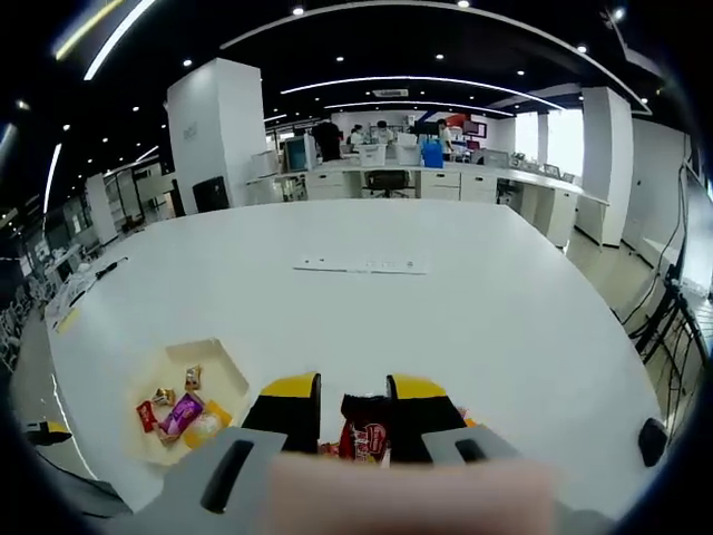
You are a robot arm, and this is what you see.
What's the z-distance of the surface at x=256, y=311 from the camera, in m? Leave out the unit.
0.39
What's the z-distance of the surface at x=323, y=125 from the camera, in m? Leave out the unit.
3.94
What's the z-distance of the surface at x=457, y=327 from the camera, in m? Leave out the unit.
0.33
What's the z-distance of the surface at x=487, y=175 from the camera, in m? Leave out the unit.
1.90
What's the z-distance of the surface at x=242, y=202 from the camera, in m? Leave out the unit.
2.75
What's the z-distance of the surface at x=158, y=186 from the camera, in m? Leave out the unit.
3.39
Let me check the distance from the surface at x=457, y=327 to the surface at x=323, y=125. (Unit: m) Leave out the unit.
4.71
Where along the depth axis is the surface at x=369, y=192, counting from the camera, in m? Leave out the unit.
3.61
